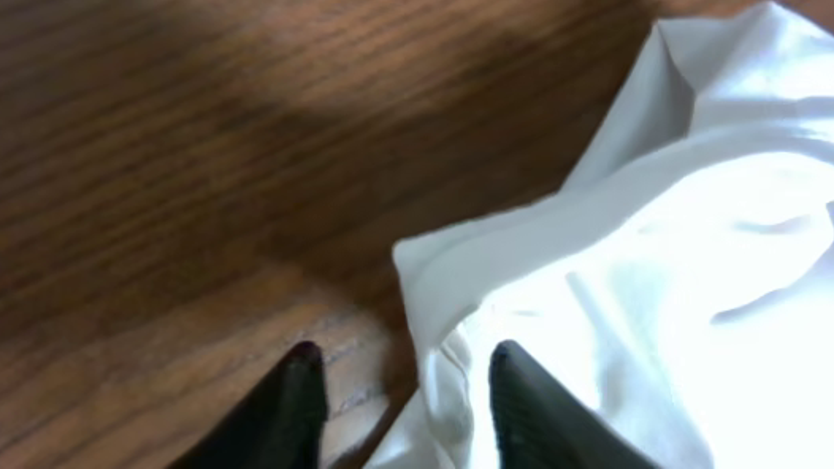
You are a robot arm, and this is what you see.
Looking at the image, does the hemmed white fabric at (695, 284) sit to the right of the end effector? yes
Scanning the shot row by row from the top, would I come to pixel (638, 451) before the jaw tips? No.
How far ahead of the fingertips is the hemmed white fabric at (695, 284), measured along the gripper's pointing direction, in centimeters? Close to 0.6 centimeters.
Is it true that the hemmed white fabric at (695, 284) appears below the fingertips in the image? No.
